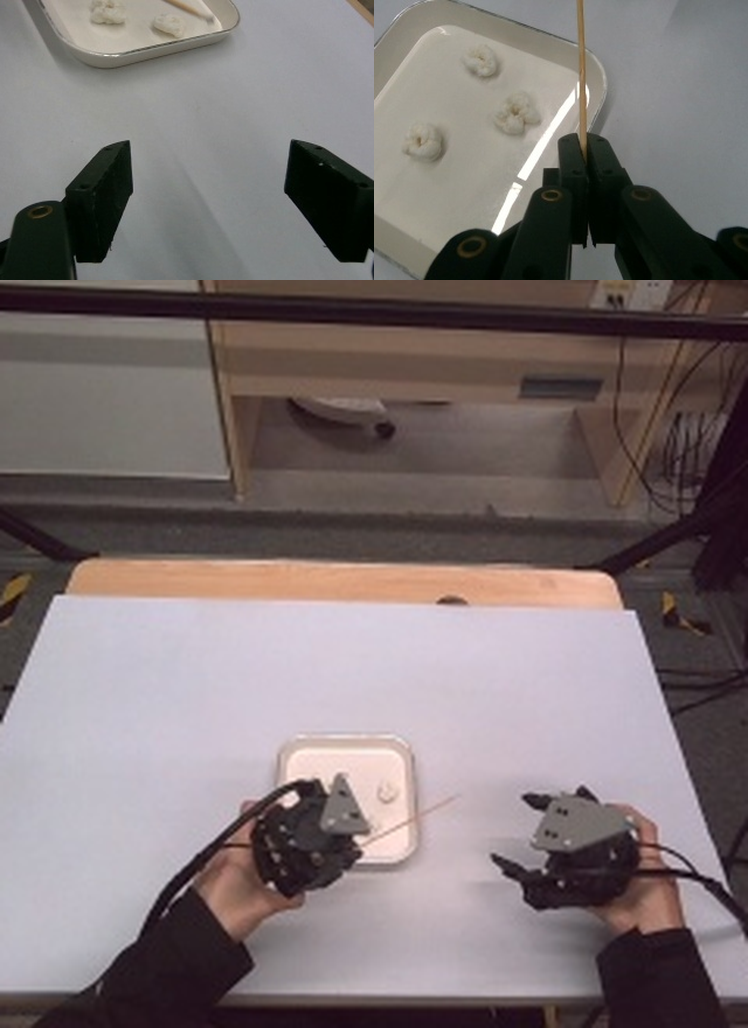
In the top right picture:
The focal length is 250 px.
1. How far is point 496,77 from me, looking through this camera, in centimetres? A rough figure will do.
Depth: 17 cm.
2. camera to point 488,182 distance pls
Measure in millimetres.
Its depth is about 148 mm.
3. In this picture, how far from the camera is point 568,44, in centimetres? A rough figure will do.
The depth is 15 cm.
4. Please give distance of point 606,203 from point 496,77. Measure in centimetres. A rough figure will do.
It's about 12 cm.
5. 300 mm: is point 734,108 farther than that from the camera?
no
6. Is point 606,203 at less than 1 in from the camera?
no
